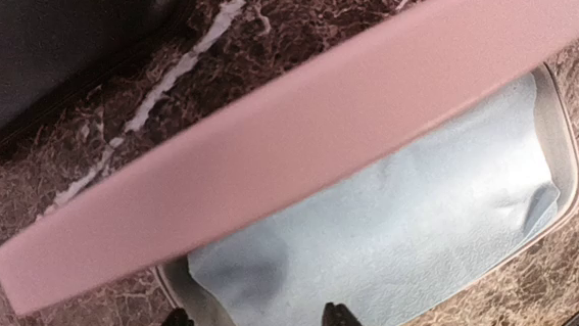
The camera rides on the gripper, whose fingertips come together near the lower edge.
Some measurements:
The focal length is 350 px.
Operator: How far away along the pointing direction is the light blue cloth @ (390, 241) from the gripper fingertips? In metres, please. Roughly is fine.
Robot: 0.03
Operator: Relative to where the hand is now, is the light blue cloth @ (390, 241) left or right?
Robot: right
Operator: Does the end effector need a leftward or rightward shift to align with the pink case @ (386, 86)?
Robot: right
